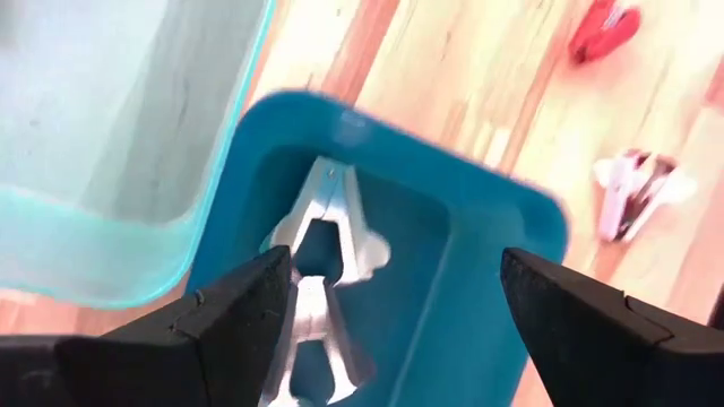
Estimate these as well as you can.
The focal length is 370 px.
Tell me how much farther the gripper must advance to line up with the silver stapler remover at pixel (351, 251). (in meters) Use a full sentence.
Depth-wise, along the approach, the silver stapler remover at pixel (351, 251) lies in front of the fingers by 0.043 meters.
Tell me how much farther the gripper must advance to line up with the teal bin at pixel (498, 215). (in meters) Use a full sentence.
Depth-wise, along the approach, the teal bin at pixel (498, 215) lies in front of the fingers by 0.061 meters.
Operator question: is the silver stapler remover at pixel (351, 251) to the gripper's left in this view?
Yes.
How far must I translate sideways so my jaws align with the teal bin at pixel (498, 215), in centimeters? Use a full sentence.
Seen from the wrist camera, the teal bin at pixel (498, 215) is offset from the fingertips by 5.2 centimeters to the right.
